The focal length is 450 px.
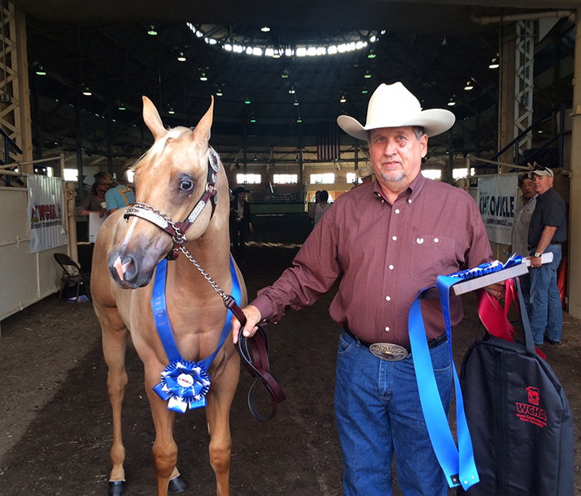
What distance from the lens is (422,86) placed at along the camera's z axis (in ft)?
82.9

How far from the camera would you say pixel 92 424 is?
134 inches

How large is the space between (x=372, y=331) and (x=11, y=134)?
798 cm

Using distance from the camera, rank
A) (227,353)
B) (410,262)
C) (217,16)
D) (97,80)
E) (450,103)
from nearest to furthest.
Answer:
(410,262), (227,353), (217,16), (97,80), (450,103)

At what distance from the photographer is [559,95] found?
15.7 meters

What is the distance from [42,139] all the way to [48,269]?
19.0 metres

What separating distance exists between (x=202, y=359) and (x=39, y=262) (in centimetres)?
569

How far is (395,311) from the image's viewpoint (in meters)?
1.72

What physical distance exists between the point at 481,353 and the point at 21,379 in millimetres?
4262

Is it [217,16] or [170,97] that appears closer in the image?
[217,16]

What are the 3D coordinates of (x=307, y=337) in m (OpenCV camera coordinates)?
(0.21, 1.10, 5.57)

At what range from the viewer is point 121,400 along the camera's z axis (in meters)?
2.99

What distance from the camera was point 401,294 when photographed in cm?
172

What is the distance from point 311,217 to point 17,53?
6.49 metres

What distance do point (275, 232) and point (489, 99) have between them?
613 inches

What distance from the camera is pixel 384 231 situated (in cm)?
179

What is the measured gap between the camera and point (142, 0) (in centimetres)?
840

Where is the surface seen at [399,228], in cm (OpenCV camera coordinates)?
(43, -8, 176)

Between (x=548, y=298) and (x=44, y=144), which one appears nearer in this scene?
(x=548, y=298)

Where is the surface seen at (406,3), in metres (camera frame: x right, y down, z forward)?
(2.28, -4.80, 8.88)

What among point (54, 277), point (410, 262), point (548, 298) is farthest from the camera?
point (54, 277)

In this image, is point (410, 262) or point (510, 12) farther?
point (510, 12)

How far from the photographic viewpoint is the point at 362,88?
101ft
